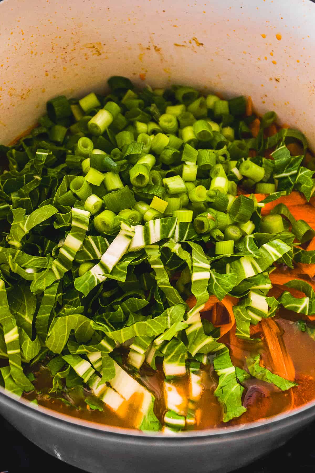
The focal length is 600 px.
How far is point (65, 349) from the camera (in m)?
0.328
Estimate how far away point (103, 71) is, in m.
0.405
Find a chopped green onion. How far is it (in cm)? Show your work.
Pixel: (119, 199)
Endpoints: (105, 203), (134, 196)
Span in the image = √((134 − 105)² + (203 − 196)²) = 30 px
Actual span ≈ 1.7 cm
Distance = focal length × actual span ÷ span in the image = 600 × 1.7 ÷ 30 = 34.0 cm
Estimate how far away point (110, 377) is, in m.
0.319
